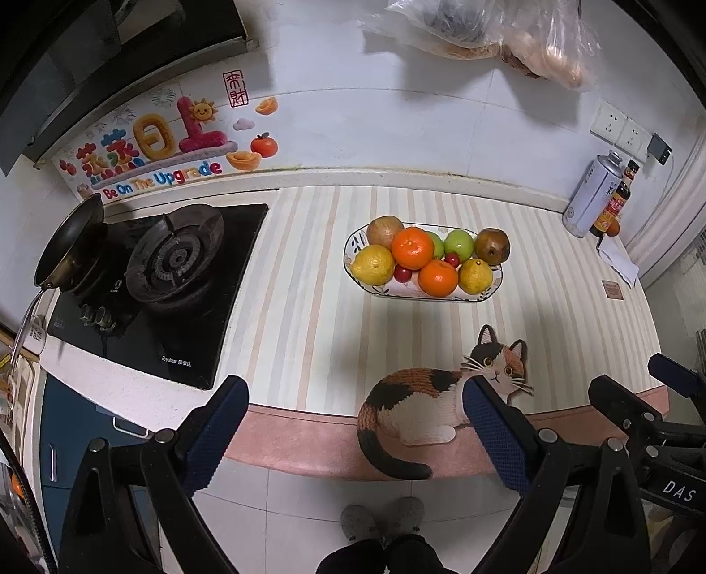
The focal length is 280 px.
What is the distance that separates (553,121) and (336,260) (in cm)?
54.0

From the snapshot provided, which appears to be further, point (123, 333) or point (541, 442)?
point (123, 333)

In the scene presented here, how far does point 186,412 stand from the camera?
13.64 inches

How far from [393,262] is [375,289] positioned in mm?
53

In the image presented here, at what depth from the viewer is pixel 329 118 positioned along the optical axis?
1.520 ft

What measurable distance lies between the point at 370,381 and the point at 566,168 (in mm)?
639

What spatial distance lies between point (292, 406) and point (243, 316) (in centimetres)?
17.3

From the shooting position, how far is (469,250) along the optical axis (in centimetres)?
43.0

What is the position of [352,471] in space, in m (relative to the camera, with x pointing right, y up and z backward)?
(-0.001, -0.244, -0.307)

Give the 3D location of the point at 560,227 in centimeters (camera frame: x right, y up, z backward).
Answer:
(51.4, 15.3, -52.9)

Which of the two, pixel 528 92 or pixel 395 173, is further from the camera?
pixel 395 173

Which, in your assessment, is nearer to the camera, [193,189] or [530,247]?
[530,247]

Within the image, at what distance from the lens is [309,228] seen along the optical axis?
0.53 metres

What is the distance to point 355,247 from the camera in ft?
1.57

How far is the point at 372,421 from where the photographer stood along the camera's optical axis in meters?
0.34

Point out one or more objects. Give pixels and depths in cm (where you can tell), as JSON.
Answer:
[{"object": "oval white plate", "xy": [495, 287], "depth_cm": 41.5}, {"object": "pan", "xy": [70, 245]}, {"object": "cat-shaped mat", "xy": [436, 397], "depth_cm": 35.6}, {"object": "gas stove", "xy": [173, 262], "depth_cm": 48.2}]

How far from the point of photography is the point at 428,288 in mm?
407

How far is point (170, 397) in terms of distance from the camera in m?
0.36
